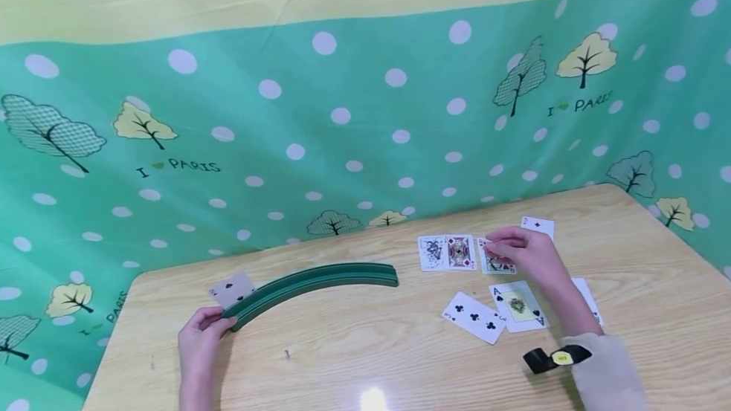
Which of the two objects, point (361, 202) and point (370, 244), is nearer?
point (361, 202)

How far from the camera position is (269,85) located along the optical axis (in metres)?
0.423

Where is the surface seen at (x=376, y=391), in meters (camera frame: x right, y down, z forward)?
(0.015, 0.281, 0.474)

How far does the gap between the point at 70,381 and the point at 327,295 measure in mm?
491

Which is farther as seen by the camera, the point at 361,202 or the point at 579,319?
the point at 361,202

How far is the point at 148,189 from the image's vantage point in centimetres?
51.3

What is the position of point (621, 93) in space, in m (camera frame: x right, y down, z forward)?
(0.426, -0.206, 0.570)

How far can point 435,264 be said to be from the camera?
0.619 metres

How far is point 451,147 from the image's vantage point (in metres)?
0.532

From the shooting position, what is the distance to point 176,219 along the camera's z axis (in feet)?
1.939

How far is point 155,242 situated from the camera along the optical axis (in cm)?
63.4

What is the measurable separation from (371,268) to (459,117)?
296 millimetres

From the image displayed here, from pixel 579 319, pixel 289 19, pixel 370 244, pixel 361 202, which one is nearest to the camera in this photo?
pixel 289 19

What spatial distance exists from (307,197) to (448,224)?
0.293 m

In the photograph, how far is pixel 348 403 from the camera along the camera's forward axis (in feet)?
1.537

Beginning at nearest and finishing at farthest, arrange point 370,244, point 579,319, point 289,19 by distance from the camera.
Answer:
point 289,19 → point 579,319 → point 370,244

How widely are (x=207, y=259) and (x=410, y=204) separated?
0.420m

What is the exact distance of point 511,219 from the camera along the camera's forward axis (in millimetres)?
675

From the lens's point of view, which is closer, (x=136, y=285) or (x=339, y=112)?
(x=339, y=112)

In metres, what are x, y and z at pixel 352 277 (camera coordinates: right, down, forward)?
(-0.021, 0.135, 0.581)

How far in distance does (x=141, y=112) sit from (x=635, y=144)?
803mm

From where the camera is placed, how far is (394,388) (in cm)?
47.5

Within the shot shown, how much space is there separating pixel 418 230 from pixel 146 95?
502 millimetres
